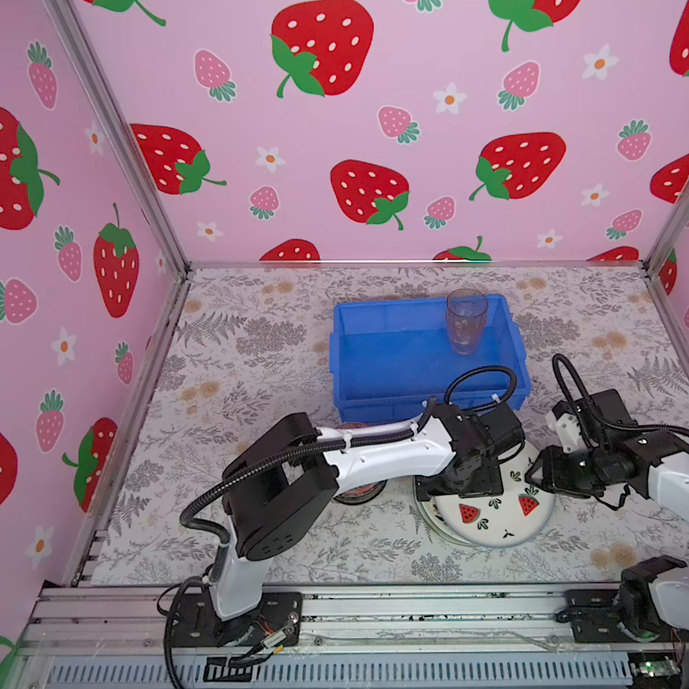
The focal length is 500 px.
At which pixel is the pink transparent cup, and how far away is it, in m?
(467, 308), 1.048 m
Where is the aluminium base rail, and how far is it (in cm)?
(74, 636), 74.3 cm
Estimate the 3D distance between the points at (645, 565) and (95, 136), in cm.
116.0
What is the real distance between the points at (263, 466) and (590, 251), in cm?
107.0
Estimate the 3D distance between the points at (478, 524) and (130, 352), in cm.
78.2
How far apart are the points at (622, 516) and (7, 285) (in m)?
1.04
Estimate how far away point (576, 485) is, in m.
0.74
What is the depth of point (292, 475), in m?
0.90
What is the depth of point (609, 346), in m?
1.09
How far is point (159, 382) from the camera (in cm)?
103.6
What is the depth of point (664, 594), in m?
0.63
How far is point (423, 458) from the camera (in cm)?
58.0
